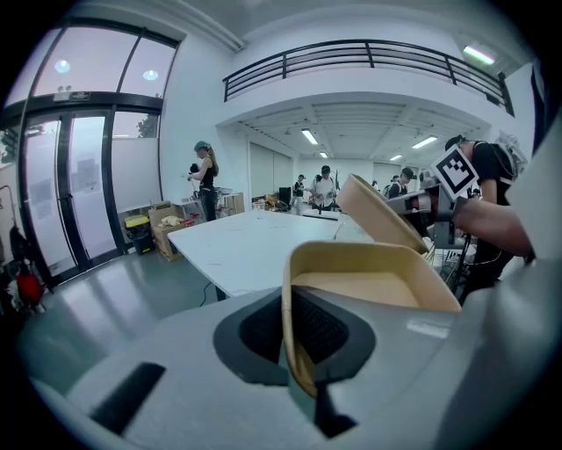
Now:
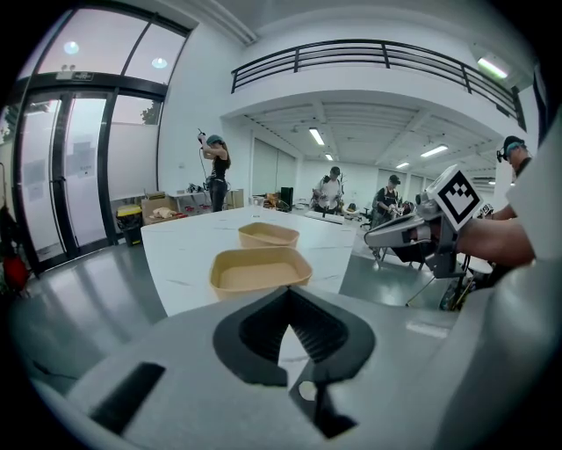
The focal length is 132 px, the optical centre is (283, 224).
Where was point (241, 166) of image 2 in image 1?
[239, 170]
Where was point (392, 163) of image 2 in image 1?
[386, 155]
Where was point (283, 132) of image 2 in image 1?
[277, 134]
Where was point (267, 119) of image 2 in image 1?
[261, 124]
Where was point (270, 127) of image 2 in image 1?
[264, 131]
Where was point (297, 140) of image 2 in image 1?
[291, 141]
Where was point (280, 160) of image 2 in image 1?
[276, 161]
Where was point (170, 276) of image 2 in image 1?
[208, 262]
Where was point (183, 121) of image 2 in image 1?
[181, 133]
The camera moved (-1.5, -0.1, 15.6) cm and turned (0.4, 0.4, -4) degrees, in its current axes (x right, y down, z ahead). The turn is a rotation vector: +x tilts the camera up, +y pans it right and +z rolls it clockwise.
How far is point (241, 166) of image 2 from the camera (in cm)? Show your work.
In image 1: (239, 170)
Lens distortion: small
With the camera's turn undone = (239, 170) rotated by (-0.4, -0.4, 4) degrees = (242, 168)
Disparity in y = 168 - 166 = 2 px, too small to triangulate
Depth by eye ≈ 324.6 cm
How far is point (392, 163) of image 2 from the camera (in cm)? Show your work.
In image 1: (386, 155)
Lens distortion: too large to triangulate
Depth by eye ≈ 438.2 cm
